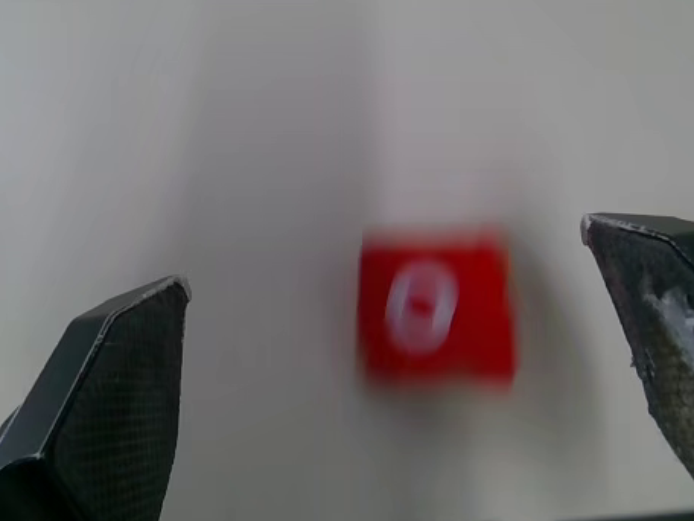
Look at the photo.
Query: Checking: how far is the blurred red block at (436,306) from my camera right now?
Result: 11.3cm
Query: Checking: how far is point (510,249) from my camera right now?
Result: 12.3cm
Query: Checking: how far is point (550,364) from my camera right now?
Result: 11.4cm
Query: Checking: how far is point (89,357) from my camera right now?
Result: 7.0cm
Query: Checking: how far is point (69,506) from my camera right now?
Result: 6.2cm
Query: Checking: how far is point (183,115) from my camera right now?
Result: 14.8cm
